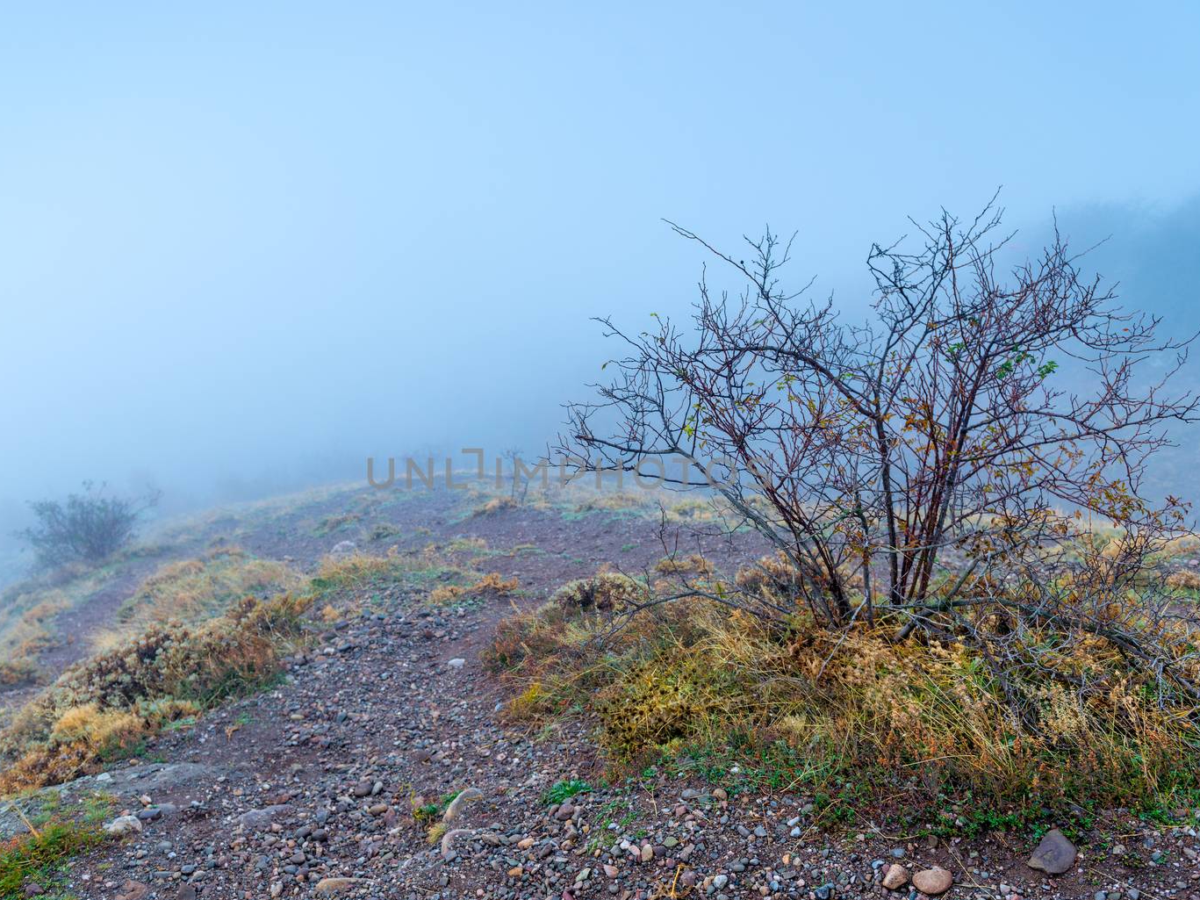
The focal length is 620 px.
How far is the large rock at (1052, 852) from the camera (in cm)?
254.9
